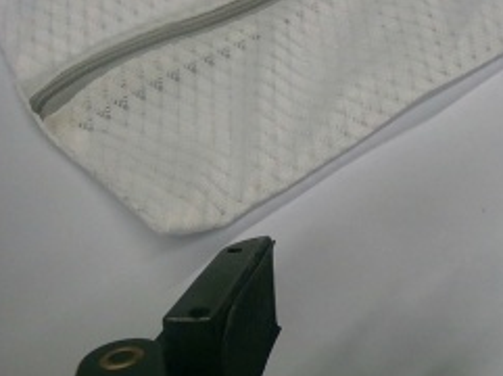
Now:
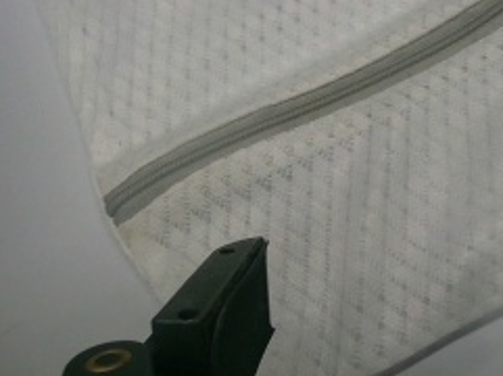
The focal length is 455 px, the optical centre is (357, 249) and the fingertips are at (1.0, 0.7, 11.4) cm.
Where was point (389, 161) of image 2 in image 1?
[276, 52]
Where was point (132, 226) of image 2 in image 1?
[57, 117]
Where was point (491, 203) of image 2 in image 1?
[356, 67]
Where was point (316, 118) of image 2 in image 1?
[214, 29]
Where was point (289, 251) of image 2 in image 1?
[199, 123]
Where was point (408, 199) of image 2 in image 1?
[292, 76]
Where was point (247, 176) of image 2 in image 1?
[158, 71]
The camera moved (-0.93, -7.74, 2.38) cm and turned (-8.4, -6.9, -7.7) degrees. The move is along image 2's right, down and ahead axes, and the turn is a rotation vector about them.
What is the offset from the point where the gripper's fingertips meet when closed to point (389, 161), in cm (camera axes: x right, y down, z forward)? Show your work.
In image 1: (276, 52)
Lens distortion: small
Corrected for the turn = (276, 52) rotated by (8.4, 6.9, 7.7) degrees = (361, -37)
Disparity in y = -37 - 161 = -198 px
Pixels from centre = -37 - 249 = -286 px
Depth = (focal length * move down - pixels from centre * move ahead) / disparity = (455 * (-7.74) - (-286) * 2.38) / (-198) = (-3521.7 - (-680.68)) / (-198) = -2841.02 / (-198) = 14.3 cm
Right of the camera = (x - centre x) * depth / focal length = (389 - 357) * 14.3 / 455 = 1.0 cm
Down from the camera = (y - centre y) * depth / focal length = (161 - 249) * 14.3 / 455 = -2.8 cm
Offset = (right, down, depth) - fingertips = (1.0, -2.8, 14.3) - (1.0, 0.7, 11.4) = (0.0, -3.5, 2.9) cm
Between the fingers? no
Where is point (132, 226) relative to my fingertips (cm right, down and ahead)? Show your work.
In image 1: (57, 117)
Lens distortion: small
Corrected for the turn = (57, 117) rotated by (8.4, 6.9, 7.7) degrees = (139, 17)
Disparity in y = 17 - 226 = -209 px
Pixels from centre = 17 - 249 = -232 px
Depth = (focal length * move down - pixels from centre * move ahead) / disparity = (455 * (-7.74) - (-232) * 2.38) / (-209) = (-3521.7 - (-552.16)) / (-209) = -2969.54 / (-209) = 14.2 cm
Right of the camera = (x - centre x) * depth / focal length = (132 - 357) * 14.2 / 455 = -7.0 cm
Down from the camera = (y - centre y) * depth / focal length = (226 - 249) * 14.2 / 455 = -0.7 cm
Offset = (right, down, depth) - fingertips = (-7.0, -0.7, 14.2) - (1.0, 0.7, 11.4) = (-8.0, -1.4, 2.8) cm
Between the fingers? no
